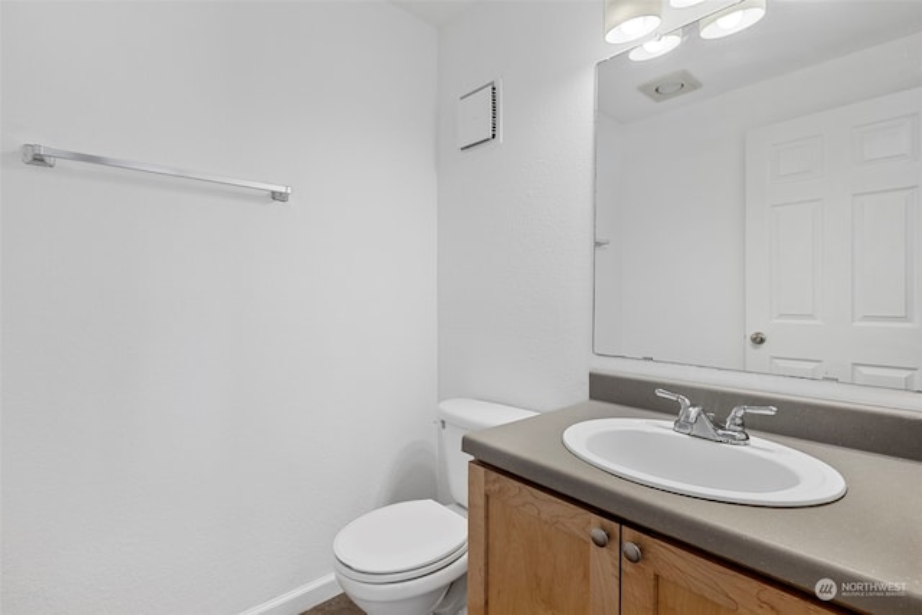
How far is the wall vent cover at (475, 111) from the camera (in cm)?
179.9
